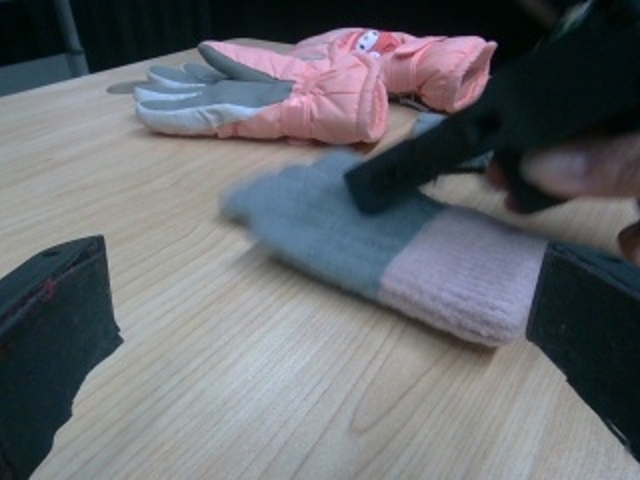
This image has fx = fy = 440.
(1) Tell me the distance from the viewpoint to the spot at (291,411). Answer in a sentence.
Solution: From where the picture was taken, the spot at (291,411) is about 14.3 cm away.
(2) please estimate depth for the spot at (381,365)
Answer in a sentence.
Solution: From the viewpoint of this photo, the spot at (381,365) is 16.1 cm away.
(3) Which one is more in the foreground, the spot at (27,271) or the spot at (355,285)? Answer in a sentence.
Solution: The spot at (27,271) and the spot at (355,285) differ in depth, and the closer of them is the spot at (27,271).
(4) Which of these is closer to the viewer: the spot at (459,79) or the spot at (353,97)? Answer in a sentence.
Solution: When the spot at (459,79) and the spot at (353,97) are compared by distance to the camera, the closer is the spot at (353,97).
